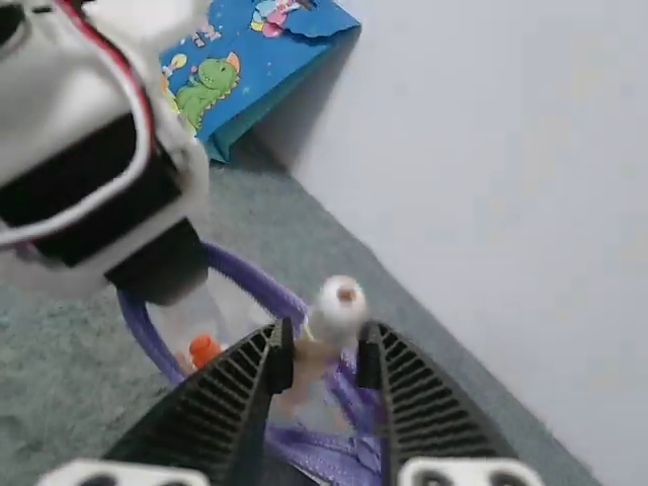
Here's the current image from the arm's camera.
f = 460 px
Find the depth of point 423,326. I need it in inches. Number only.
18.7
From where the camera is, is point 492,353 the more distant one compared to the white pen near 331,309?
Yep.
How much distance lies between point 597,47 and the white pen near 331,309, point to point (inches)? Number only.
16.2
Give the 3D distance separating point 492,353 and point 405,387. I need it in inches. Number only.
17.1
Camera-to-point 358,158 range (inches)? Number only.
22.8
Please report the distance between the lens and point 405,387. I need it in inches. Number only.
3.8
Which is further into the scene, point 83,346 or point 556,330?
point 556,330
